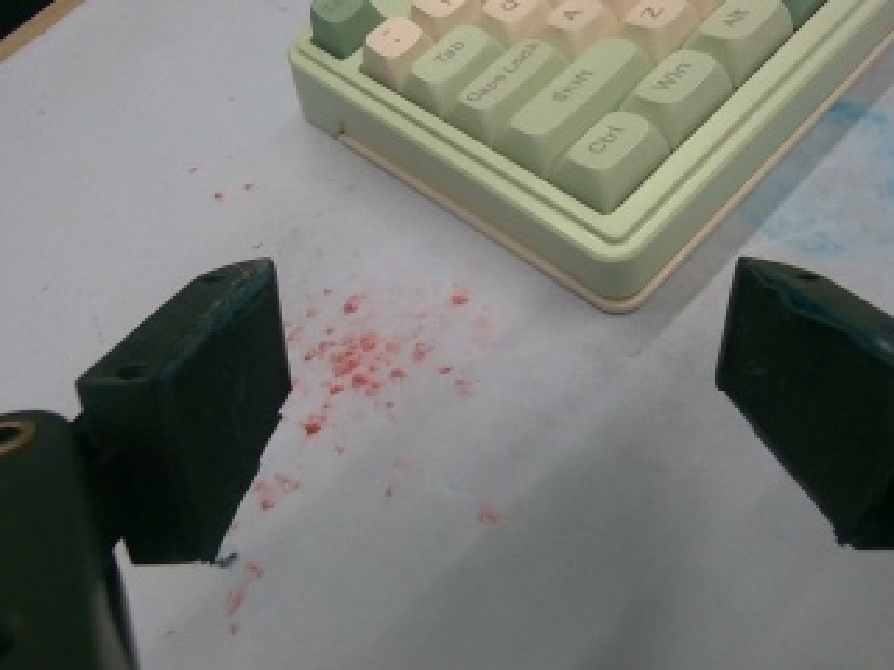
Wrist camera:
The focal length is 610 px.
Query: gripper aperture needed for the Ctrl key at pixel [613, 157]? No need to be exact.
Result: Looks like 2 centimetres.
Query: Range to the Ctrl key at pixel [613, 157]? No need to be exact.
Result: 13 centimetres, roughly.
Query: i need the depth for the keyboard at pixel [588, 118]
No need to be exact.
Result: The keyboard at pixel [588, 118] sits about 14 centimetres away.
